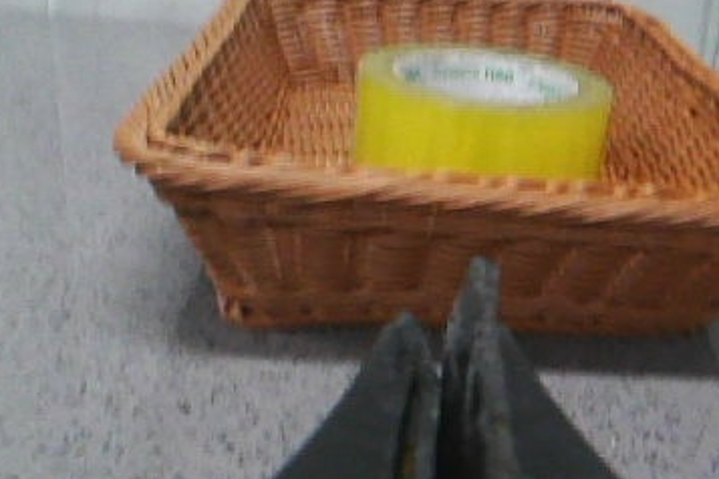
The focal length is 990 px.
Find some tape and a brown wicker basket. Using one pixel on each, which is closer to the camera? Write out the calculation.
Tape: pixel (484, 107), depth ≈ 38.0 cm
Brown wicker basket: pixel (295, 192), depth ≈ 28.6 cm
Compare the depths: 28.6 < 38.0
Answer: brown wicker basket
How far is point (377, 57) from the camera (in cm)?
44.1
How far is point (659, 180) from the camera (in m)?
0.445
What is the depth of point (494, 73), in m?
0.462
